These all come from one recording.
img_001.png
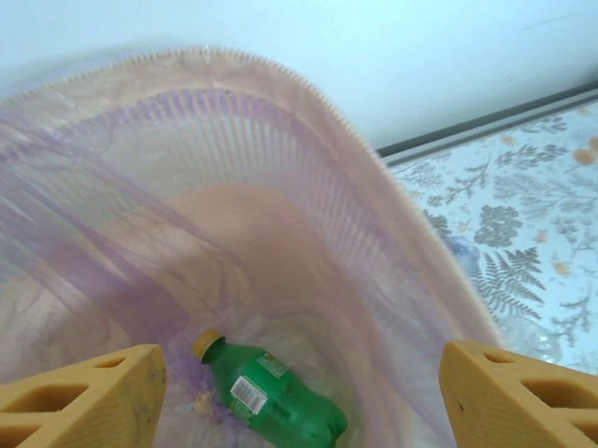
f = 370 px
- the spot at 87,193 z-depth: 0.216 meters
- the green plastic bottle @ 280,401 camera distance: 0.322 meters
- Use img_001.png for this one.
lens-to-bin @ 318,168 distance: 0.180 meters
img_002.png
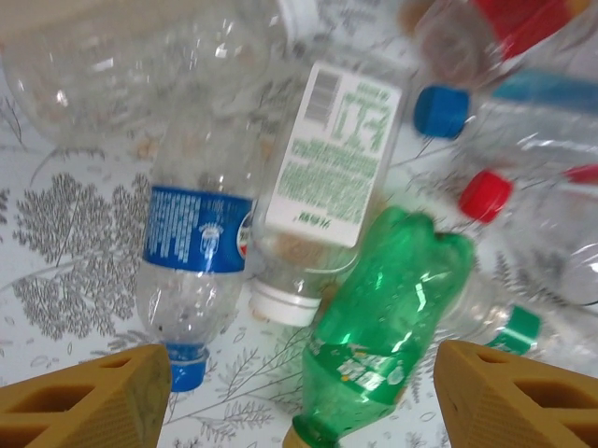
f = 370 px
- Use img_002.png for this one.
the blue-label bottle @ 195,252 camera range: 0.188 meters
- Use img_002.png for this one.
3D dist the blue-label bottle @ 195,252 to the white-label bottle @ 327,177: 0.081 meters
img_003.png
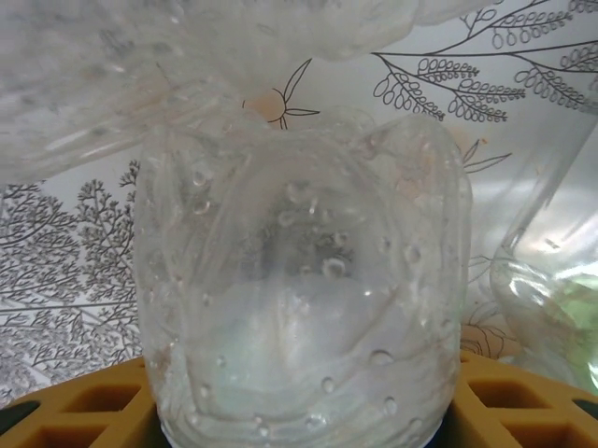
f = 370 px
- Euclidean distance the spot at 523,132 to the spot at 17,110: 0.134 meters
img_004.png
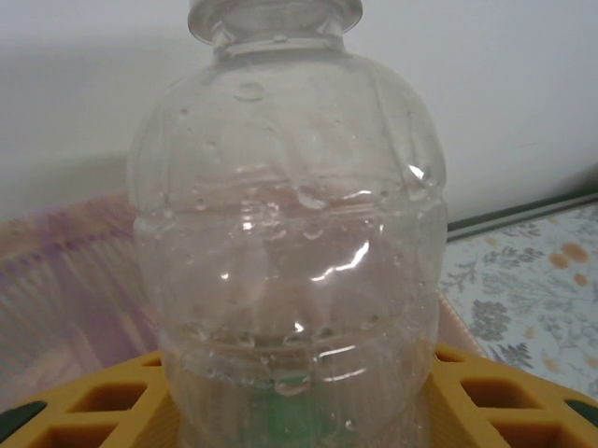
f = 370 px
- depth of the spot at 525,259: 0.564 meters
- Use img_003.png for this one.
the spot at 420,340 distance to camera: 0.060 meters
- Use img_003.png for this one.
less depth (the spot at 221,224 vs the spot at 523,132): The spot at 221,224
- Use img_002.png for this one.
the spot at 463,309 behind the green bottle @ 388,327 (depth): 0.029 meters
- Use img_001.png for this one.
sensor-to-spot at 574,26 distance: 0.474 meters
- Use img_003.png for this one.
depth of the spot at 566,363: 0.108 meters
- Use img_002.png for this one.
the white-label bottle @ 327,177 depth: 0.205 meters
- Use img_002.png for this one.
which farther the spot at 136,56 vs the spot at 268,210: The spot at 136,56
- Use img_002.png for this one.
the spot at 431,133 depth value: 0.218 meters
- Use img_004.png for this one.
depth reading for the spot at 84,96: 0.285 meters
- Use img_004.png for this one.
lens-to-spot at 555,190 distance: 0.686 meters
